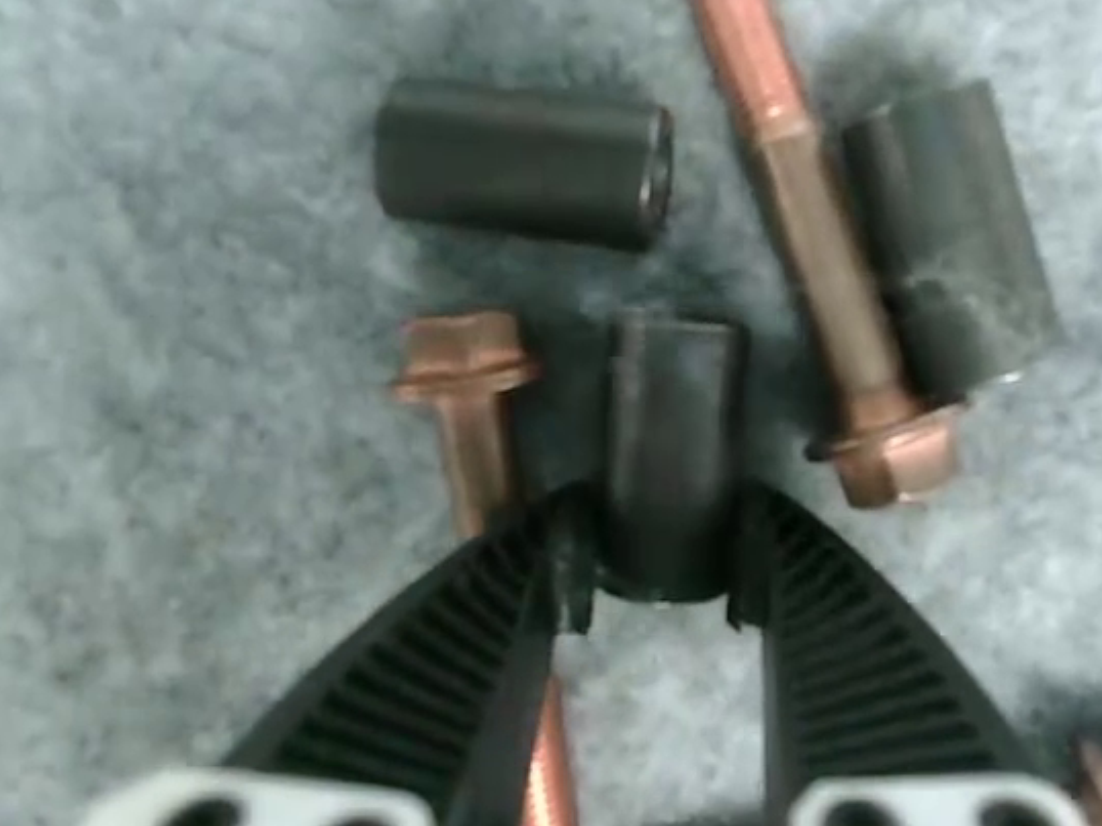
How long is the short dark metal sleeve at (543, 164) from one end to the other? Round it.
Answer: Roughly 3 centimeters
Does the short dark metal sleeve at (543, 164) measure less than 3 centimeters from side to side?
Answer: Yes
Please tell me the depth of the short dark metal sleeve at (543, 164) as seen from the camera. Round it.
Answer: Roughly 11 centimeters
